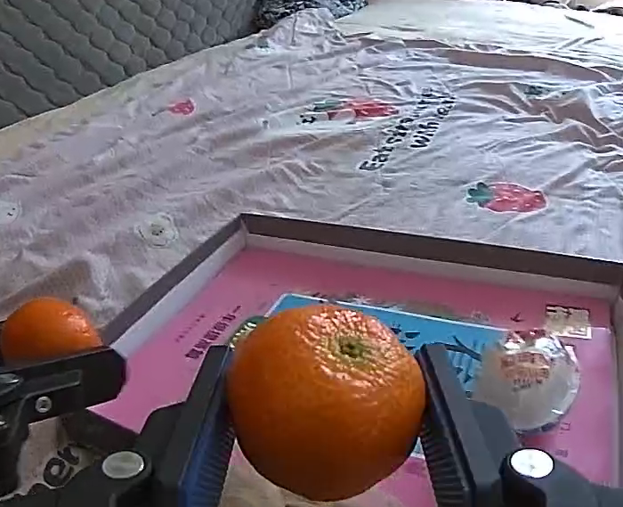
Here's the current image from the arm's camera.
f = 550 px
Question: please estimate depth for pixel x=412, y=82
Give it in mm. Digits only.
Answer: 764

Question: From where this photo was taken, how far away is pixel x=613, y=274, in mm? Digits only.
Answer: 333

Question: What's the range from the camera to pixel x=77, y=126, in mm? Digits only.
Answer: 701

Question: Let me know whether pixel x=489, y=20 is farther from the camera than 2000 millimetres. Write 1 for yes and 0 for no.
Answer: 0

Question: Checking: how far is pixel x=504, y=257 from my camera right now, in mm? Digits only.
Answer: 367

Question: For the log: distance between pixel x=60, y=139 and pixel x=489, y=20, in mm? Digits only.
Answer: 1104

